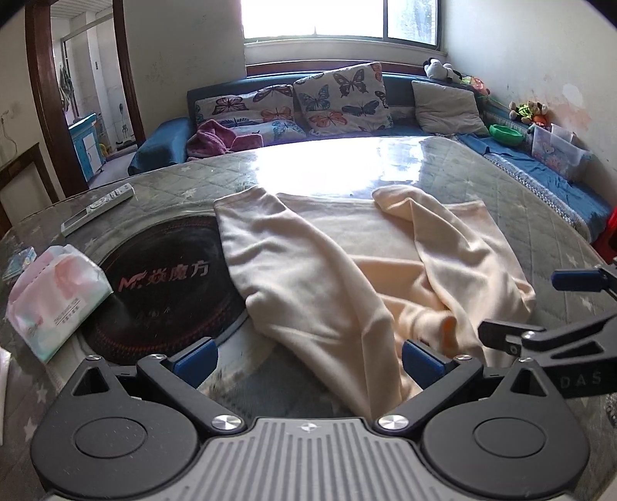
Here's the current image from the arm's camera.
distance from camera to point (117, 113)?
around 2827 mm
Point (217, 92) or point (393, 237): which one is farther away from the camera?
point (217, 92)
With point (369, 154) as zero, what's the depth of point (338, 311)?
around -283 mm
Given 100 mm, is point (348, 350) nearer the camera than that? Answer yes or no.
no
